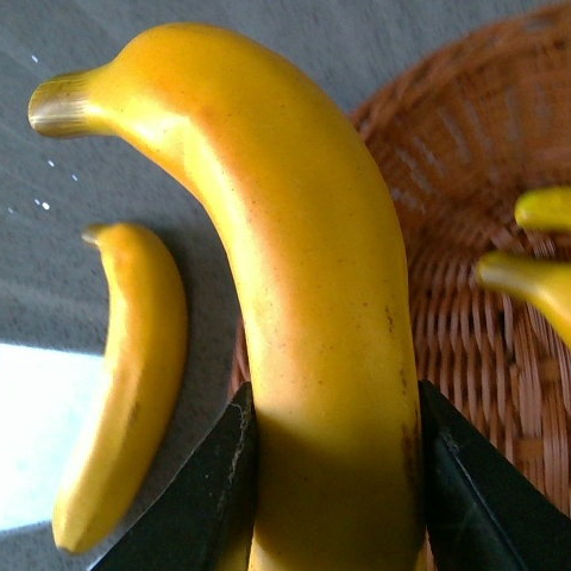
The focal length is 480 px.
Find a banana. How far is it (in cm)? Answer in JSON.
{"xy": [146, 342], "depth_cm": 24.5}
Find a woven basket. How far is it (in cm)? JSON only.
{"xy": [558, 94], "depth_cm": 17.7}
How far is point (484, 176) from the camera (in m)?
0.203
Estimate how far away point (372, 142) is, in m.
0.181
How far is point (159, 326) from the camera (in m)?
0.250
